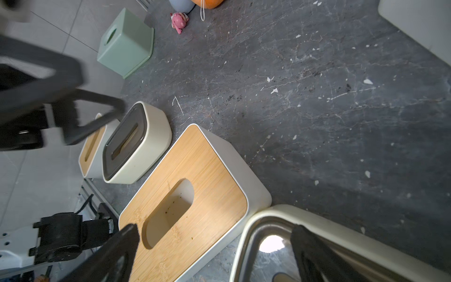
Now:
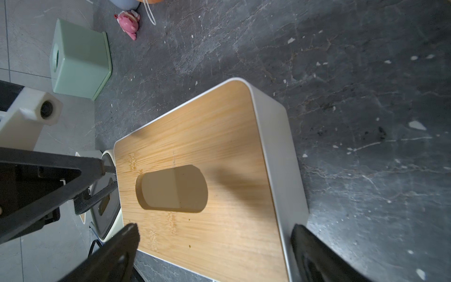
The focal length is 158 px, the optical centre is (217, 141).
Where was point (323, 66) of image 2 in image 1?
[316, 50]
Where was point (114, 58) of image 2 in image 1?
[156, 46]
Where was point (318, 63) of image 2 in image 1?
[313, 49]
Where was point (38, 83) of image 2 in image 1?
[86, 52]
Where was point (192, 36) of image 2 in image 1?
[229, 32]
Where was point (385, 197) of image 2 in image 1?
[348, 126]
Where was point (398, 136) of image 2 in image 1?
[357, 88]
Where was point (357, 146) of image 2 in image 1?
[333, 96]
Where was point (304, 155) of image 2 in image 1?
[298, 105]
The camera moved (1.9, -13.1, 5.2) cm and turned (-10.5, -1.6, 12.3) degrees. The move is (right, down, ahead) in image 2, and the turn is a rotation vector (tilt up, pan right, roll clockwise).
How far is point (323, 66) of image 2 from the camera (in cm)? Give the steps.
In image 1: (316, 50)
Lens distortion: small, but non-square pixels can throw off triangulation
Depth: about 15.2 cm
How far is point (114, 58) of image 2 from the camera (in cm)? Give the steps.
In image 1: (156, 46)
Lens distortion: small, but non-square pixels can throw off triangulation
Depth: about 42.4 cm
